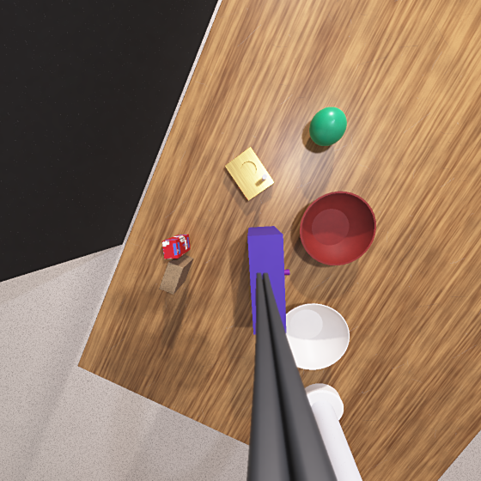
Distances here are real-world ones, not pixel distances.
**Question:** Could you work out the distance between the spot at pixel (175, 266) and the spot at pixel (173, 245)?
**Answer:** 3.8 cm.

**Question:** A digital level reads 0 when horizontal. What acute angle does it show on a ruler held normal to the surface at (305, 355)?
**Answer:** 37 degrees.

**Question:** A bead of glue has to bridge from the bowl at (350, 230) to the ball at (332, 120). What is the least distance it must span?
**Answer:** 7.6 cm.

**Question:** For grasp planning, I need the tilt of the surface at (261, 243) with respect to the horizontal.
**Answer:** 0 degrees.

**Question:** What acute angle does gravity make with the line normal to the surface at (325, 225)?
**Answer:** 0 degrees.

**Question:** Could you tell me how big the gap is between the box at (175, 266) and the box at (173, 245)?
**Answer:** 0.7 cm.

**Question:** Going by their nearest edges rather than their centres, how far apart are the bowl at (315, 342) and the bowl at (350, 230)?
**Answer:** 7.1 cm.

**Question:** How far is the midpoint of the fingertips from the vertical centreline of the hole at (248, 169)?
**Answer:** 10.0 cm.

